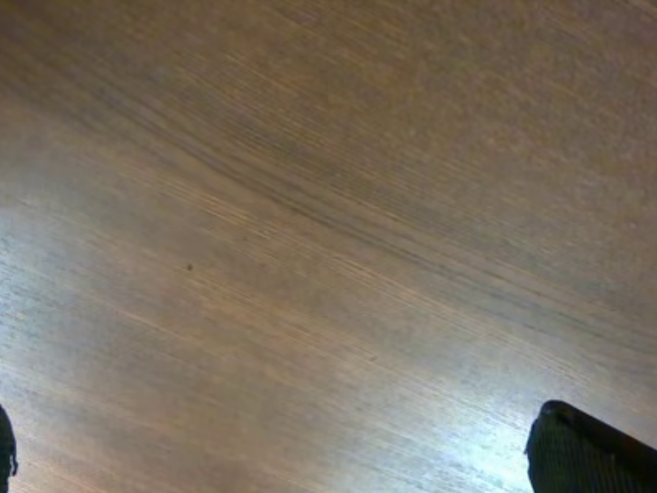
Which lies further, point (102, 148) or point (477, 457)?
point (477, 457)

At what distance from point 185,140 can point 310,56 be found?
8.1 centimetres

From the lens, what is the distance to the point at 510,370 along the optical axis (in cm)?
33.9

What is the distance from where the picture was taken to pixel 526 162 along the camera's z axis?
11.62 inches

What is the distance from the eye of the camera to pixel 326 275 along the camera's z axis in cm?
31.7

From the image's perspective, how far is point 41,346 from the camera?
0.333m

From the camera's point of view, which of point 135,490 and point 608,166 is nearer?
point 608,166

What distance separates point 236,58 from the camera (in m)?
0.275

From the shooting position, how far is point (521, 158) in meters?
0.294

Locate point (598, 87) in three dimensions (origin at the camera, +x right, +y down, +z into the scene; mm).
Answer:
(137, -81, 282)

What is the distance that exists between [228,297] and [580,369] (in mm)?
219

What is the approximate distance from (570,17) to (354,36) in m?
0.106

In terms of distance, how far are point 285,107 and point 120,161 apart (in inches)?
3.91

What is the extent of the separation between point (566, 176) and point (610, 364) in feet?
0.404

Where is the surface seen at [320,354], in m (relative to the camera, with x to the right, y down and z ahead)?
(-0.006, 0.067, 0.335)

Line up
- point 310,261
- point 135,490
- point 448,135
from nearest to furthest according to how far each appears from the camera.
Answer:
1. point 448,135
2. point 310,261
3. point 135,490

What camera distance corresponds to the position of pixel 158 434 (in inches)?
14.01

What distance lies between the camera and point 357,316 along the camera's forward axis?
1.069 feet

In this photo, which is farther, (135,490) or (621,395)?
(135,490)

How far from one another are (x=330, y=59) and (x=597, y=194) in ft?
0.530

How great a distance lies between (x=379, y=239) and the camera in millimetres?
309

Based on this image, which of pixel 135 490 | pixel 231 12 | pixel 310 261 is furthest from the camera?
pixel 135 490

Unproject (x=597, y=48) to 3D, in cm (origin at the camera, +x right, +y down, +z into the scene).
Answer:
(13.3, -9.9, 27.6)
